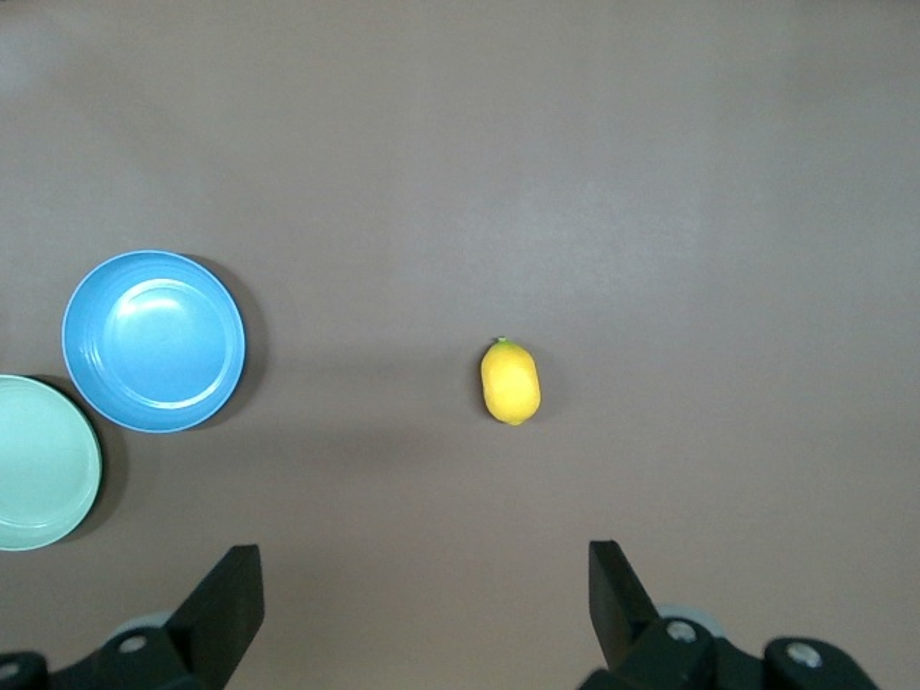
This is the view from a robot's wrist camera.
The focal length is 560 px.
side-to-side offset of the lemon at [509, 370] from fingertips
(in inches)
2.4 inches to the right.

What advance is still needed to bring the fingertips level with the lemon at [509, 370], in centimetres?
40.5 centimetres.

